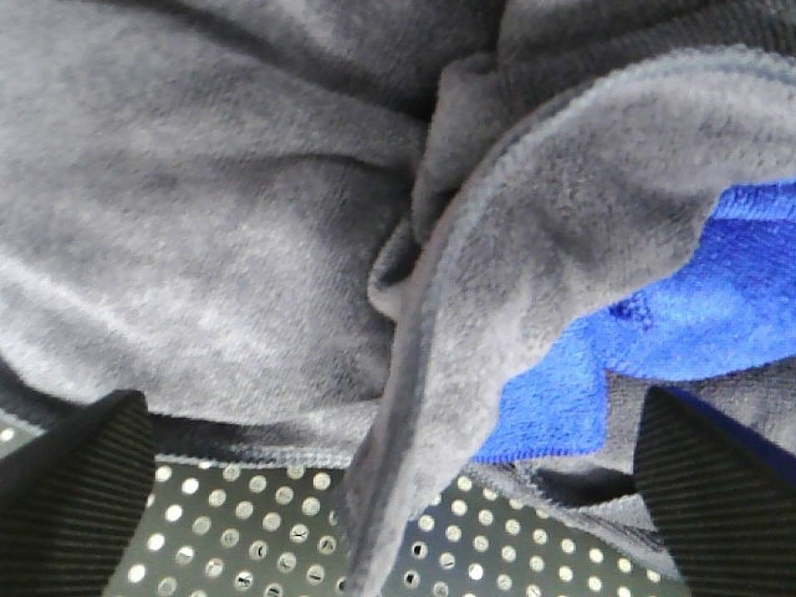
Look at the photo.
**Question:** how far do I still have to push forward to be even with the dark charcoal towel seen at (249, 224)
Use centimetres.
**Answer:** 4.1 centimetres

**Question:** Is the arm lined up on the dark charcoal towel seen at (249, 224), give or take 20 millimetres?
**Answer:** no

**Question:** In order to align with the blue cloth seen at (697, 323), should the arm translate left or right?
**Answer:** right

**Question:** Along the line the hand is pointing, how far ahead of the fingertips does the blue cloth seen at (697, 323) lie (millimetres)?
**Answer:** 40 millimetres

